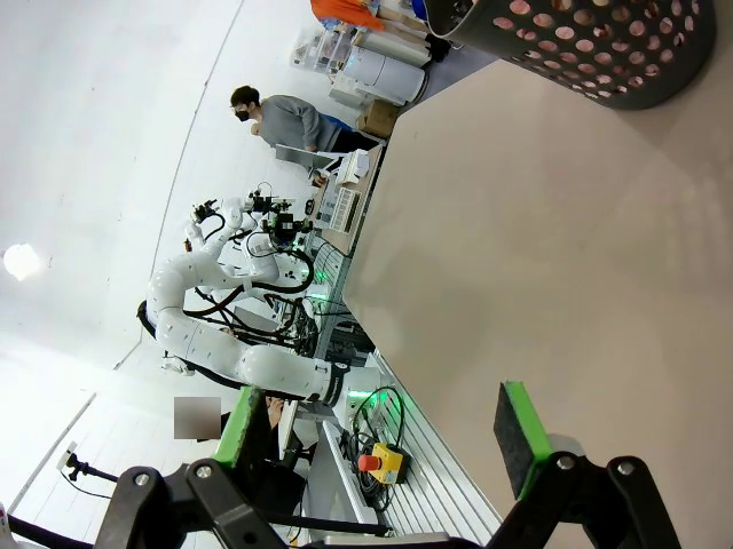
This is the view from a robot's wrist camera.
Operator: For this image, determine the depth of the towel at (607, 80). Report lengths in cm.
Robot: Relative to the camera, the towel at (607, 80) sits at a depth of 30cm.
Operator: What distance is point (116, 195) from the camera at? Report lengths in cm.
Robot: The z-distance from the camera to point (116, 195) is 401cm.
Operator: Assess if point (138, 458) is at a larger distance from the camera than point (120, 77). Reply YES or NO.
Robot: NO
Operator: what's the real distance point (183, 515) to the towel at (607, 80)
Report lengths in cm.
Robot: Measured in 3D, the distance from point (183, 515) to the towel at (607, 80) is 42cm.
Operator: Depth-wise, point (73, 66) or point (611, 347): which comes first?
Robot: Of the two, point (73, 66) and point (611, 347), the one nearest the camera is point (611, 347).
